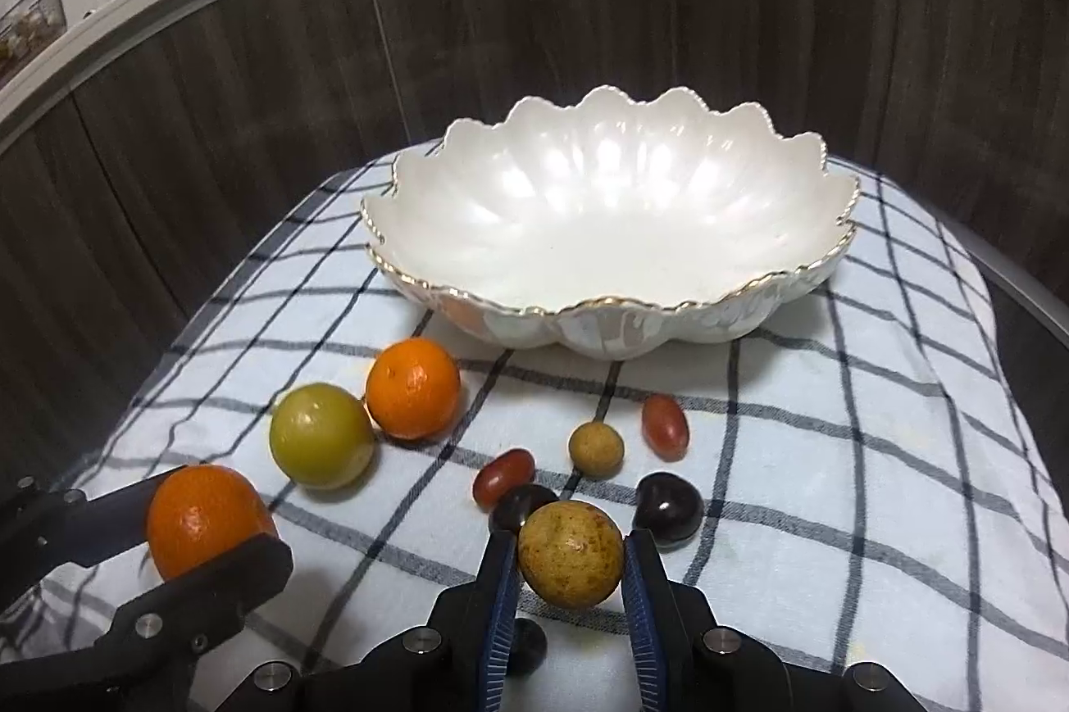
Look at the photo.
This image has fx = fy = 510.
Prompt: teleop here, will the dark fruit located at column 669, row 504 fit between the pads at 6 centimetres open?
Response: yes

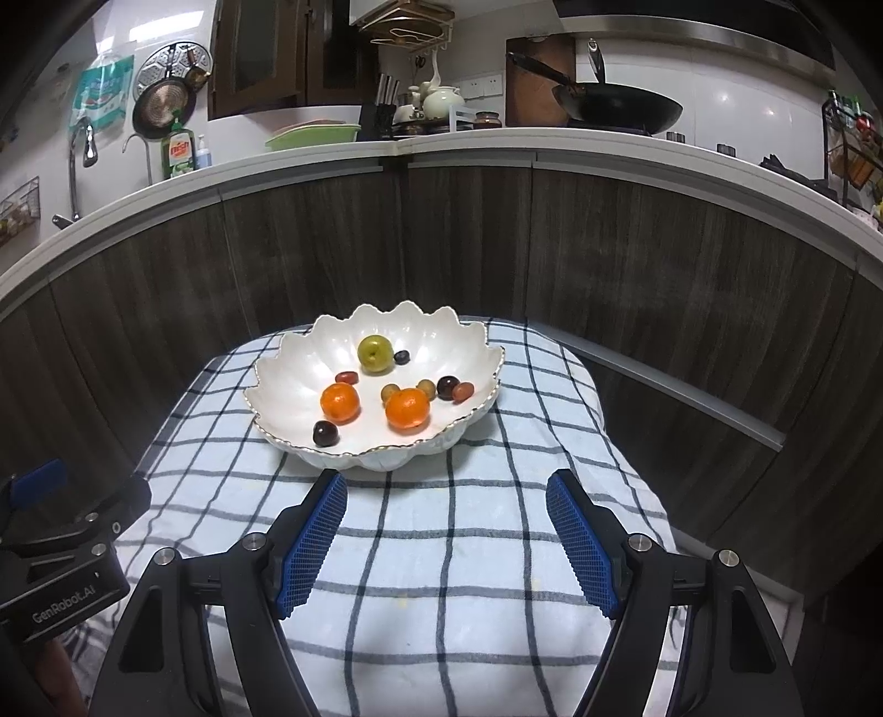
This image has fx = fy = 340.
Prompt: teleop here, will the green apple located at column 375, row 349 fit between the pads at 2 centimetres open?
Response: no

